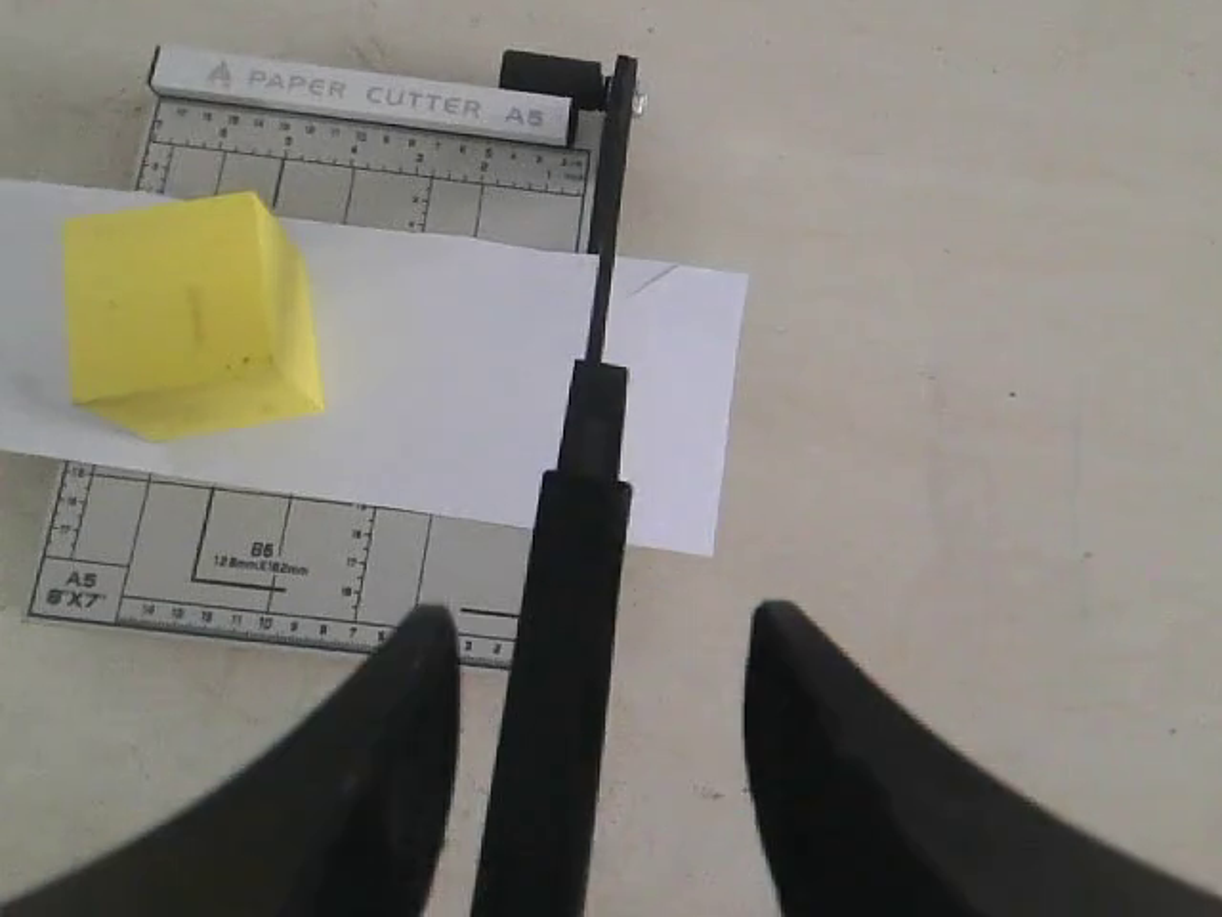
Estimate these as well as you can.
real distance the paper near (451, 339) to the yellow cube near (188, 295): 9.3 centimetres.
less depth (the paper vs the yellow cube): The yellow cube.
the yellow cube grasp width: 7.8 centimetres.
